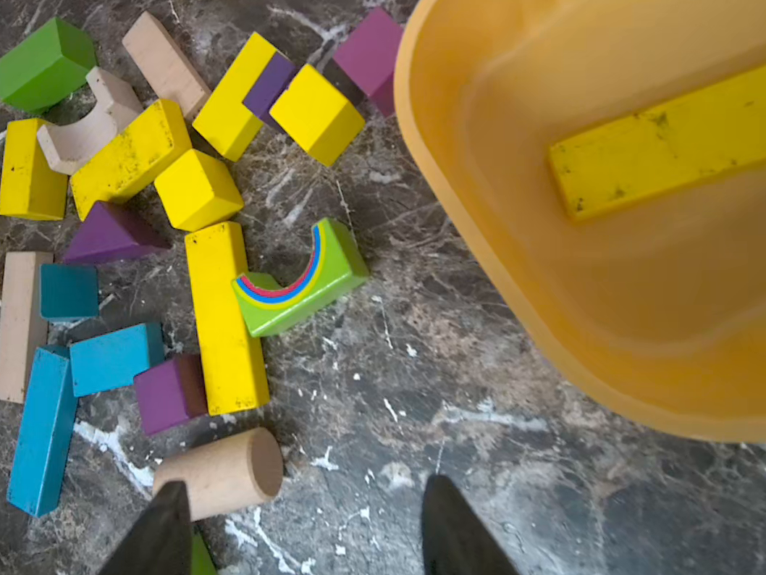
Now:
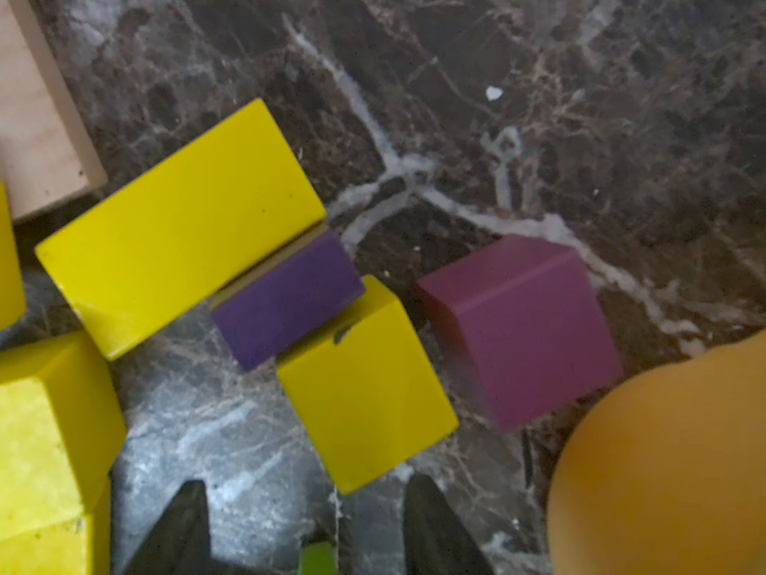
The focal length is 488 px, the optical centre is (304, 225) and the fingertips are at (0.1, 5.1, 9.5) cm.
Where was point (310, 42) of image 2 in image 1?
[279, 9]
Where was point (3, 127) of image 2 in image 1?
[176, 87]
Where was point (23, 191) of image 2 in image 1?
[184, 105]
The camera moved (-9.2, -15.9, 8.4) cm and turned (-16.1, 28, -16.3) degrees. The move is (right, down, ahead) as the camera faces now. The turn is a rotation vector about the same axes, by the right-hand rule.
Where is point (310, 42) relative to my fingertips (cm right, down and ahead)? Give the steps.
Same point in image 1: (279, 9)
Lens distortion: small, but non-square pixels can throw off triangulation
Depth by eye ≈ 12.3 cm
Right of the camera ≈ 0.1 cm
Down from the camera ≈ -4.3 cm
From the fingertips = (right, down, depth) - fingertips = (0.1, -4.3, 12.3) - (0.1, 5.1, 9.5) = (0.0, -9.4, 2.8) cm
Would closing now pinch that exact spot? no
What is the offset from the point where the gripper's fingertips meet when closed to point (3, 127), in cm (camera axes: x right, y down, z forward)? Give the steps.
Same point in image 1: (176, 87)
Lens distortion: small
With the camera's turn undone = (176, 87) rotated by (16.1, -28, 16.3) degrees = (-99, -250)
Parallax in y = -250 - 127 = -377 px
Pixels from centre = -250 - 225 = -475 px
Depth = (focal length · move down - pixels from centre · move ahead) / parallax = (488 · (-15.9) - (-475) · 8.4) / (-377) = (-7759.2 - (-3990)) / (-377) = -3769.2 / (-377) = 10.0 cm
Right of the camera = (x - centre x) · depth / focal length = (3 - 304) · 10.0 / 488 = -6.2 cm
Down from the camera = (y - centre y) · depth / focal length = (127 - 225) · 10.0 / 488 = -2.0 cm
From the fingertips = (right, down, depth) - fingertips = (-6.2, -2.0, 10.0) - (0.1, 5.1, 9.5) = (-6.3, -7.1, 0.5) cm
Would closing now pinch that exact spot? no
